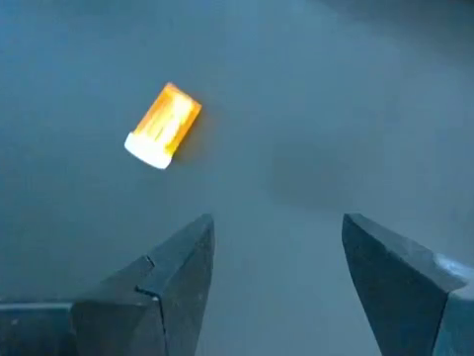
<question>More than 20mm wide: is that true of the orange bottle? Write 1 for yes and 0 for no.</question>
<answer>1</answer>
